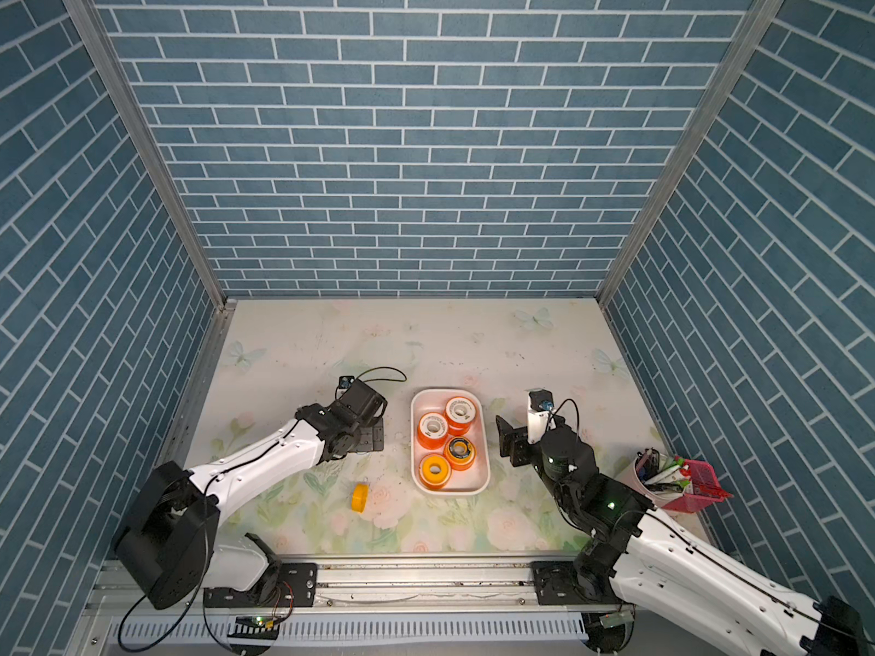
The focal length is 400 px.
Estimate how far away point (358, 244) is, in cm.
112.3
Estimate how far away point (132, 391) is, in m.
0.86
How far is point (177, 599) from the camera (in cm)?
44.0
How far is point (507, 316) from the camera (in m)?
1.21
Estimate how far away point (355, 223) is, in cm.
106.9
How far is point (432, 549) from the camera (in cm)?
79.9
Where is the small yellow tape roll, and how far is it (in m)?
(359, 499), 0.810 m
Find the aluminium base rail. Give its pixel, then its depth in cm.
(544, 581), 75.2 cm
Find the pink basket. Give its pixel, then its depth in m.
(704, 486), 0.801 m
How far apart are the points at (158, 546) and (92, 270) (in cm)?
56.6
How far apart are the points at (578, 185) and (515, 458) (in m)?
0.69
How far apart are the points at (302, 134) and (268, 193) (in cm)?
17.8
